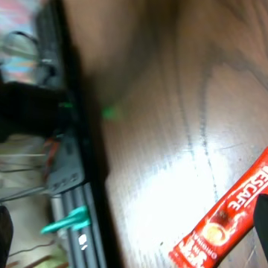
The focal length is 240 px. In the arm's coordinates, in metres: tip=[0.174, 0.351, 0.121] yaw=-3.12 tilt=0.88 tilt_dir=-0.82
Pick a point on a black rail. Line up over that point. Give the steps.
Black rail: at (89, 149)
Where the gripper would land: (227, 200)
Error right in the image ≈ -0.161 m
Error up in the image ≈ 0.051 m
Image right, in the arm's axes = (cos(yaw), sin(yaw)) = (cos(-3.12), sin(-3.12)) = (-1.000, -0.022)
Image up, in the arm's axes = (-sin(yaw), cos(yaw)) = (0.022, -1.000)
Move = error right · image right + error up · image up = -0.161 · (-1.000, -0.022) + 0.051 · (0.022, -1.000) = (0.162, -0.047) m
Target = tip + move = (0.174, 0.351) + (0.162, -0.047) = (0.336, 0.304) m
Length of the move = √(0.162² + (-0.047)²) = 0.169 m
Lined up before the move (within 0.02 m)? 0.169 ≥ 0.02, so no
